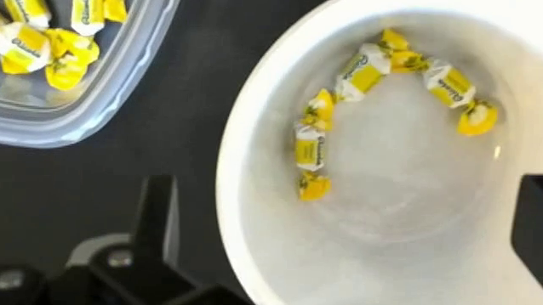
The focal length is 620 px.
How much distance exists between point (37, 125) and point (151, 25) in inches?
2.59

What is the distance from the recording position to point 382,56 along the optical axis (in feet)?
0.924

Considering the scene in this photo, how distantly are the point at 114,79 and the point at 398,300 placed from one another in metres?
0.156

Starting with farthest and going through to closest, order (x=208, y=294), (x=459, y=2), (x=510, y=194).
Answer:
(x=510, y=194) > (x=459, y=2) > (x=208, y=294)

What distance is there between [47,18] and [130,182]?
0.304ft

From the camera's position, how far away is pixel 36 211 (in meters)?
0.328

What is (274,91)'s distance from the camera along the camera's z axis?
235 mm

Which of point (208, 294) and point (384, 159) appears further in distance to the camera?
point (384, 159)

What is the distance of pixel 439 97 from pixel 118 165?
0.162 metres

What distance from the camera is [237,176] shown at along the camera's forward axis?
239mm

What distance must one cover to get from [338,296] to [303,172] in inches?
2.45

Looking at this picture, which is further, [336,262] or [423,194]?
[423,194]

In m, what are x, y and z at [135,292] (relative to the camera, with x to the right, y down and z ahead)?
(-0.023, 0.024, 0.104)

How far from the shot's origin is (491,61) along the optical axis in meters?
0.289

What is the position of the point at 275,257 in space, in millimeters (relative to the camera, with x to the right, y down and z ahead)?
(1, 44, 261)

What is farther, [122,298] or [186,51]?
[186,51]

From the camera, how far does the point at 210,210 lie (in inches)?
12.93

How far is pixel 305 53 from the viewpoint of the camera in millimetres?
236

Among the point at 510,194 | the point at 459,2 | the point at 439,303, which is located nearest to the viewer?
the point at 459,2

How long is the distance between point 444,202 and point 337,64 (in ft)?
0.288

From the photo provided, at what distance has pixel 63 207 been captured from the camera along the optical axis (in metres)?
0.327

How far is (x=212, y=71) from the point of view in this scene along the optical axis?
1.009 ft

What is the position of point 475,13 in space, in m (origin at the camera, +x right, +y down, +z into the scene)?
(0.080, -0.055, 0.252)
